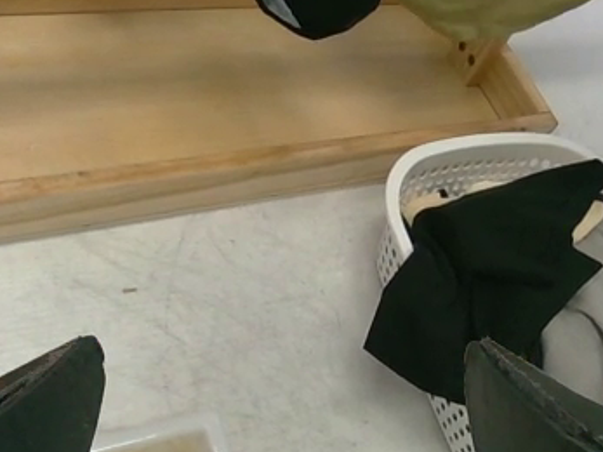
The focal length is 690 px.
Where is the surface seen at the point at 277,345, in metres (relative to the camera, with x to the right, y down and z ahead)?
(-0.018, 0.088, 0.501)

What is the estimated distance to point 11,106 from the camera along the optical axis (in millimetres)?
545

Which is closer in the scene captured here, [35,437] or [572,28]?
[35,437]

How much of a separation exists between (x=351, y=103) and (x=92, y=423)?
0.55 meters

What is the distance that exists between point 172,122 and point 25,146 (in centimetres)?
12.0

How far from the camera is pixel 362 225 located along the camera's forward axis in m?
0.59

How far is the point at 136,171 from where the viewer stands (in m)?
0.49

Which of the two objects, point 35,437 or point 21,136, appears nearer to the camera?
point 35,437

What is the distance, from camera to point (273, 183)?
555mm

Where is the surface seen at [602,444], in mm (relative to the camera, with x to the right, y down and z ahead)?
(39, 28, 85)

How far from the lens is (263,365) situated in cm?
48.8

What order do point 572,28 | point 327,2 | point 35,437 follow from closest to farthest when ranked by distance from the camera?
point 35,437 → point 327,2 → point 572,28

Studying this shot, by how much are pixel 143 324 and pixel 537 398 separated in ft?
1.34

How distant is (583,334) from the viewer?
42.6cm

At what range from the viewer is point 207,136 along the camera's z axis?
1.921 ft

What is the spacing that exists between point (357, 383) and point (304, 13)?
0.27m

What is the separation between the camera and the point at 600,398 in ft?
1.33

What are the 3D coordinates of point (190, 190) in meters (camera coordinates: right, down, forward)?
(-0.084, -0.026, 0.519)

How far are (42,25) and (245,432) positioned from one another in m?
0.39

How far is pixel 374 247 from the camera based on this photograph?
1.890 feet

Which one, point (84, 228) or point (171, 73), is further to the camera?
point (171, 73)

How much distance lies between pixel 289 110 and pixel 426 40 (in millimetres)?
207

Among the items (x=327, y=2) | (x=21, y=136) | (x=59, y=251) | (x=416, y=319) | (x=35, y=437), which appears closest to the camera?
(x=35, y=437)
